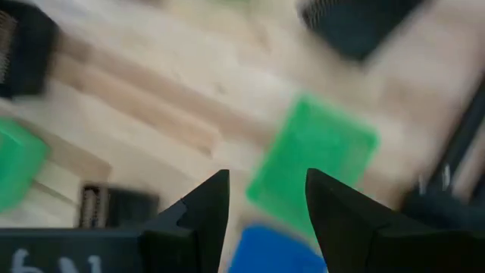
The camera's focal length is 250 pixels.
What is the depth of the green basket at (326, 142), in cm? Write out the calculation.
Real size: about 18.5 cm
Opposite edges: (283, 220), (343, 113)
Size in pixels = sqrt((343 - 283)^2 + (220 - 113)^2) = 123 px
Depth = focal length * real size / size in pixels = 250 * 18.5 / 123 = 37.6 cm
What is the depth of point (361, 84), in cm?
35.6
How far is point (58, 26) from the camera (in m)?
0.394
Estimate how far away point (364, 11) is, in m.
0.341
